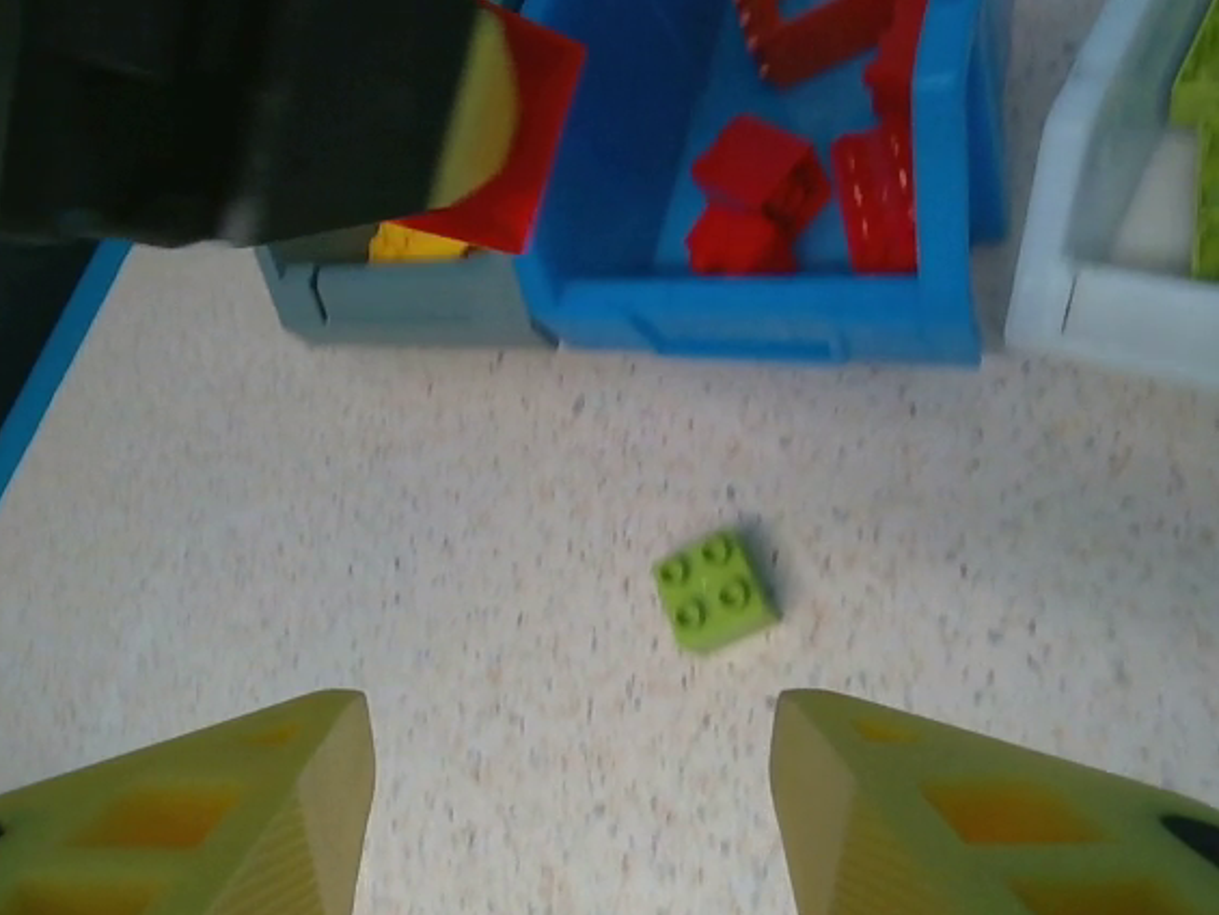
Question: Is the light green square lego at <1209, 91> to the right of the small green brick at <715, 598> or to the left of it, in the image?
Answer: right

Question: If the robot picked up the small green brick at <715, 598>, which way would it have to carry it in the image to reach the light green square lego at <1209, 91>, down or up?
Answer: up

